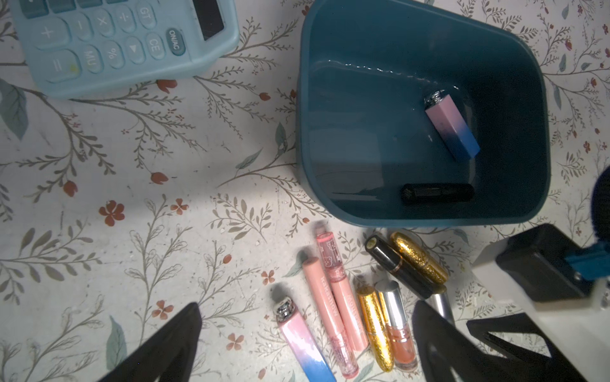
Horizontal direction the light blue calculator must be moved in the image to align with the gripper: right.
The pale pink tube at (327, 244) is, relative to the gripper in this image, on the right.
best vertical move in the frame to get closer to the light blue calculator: up
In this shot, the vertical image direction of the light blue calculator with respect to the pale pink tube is up.
